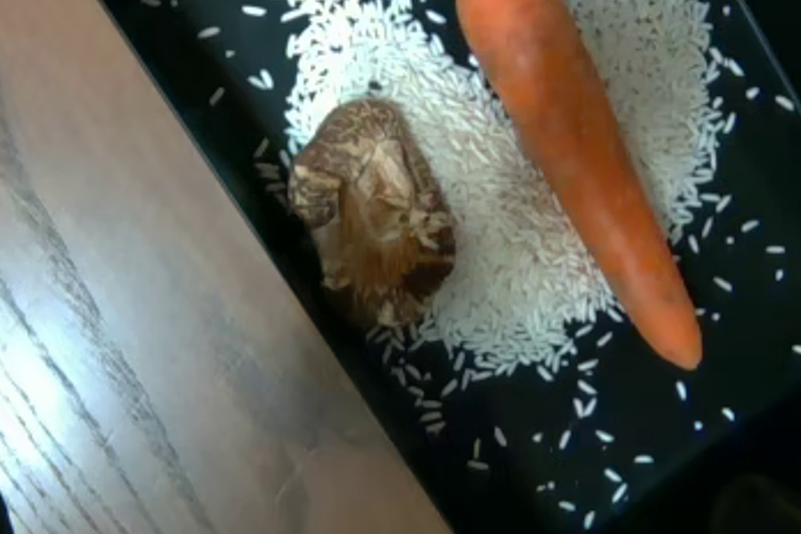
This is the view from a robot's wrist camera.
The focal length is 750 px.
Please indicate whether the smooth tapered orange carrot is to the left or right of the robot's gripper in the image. right
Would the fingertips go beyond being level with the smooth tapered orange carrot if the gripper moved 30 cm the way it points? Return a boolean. true
